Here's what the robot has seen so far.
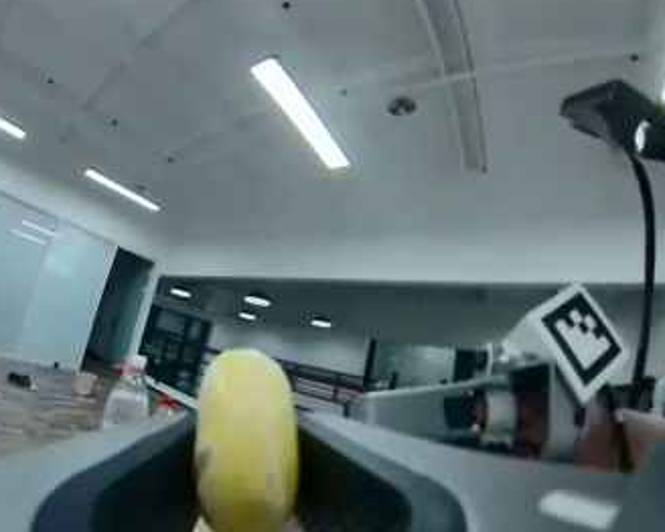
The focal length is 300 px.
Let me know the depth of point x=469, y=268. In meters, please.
3.18
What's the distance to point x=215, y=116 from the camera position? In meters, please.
3.35
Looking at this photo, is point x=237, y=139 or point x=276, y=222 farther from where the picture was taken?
point x=276, y=222
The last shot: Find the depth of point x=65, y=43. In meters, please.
2.02
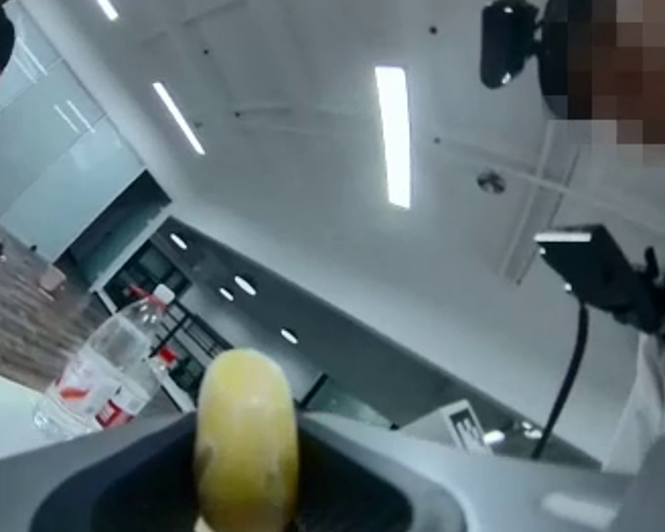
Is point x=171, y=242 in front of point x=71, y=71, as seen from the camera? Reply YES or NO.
NO
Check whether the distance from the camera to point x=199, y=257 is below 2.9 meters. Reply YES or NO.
NO
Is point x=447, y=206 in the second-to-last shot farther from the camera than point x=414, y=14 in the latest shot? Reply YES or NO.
YES
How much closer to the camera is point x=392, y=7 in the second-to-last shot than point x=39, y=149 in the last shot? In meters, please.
0.79
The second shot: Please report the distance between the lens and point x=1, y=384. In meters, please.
0.27
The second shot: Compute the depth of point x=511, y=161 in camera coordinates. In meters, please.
2.63
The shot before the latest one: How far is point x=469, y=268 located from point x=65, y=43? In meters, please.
4.96
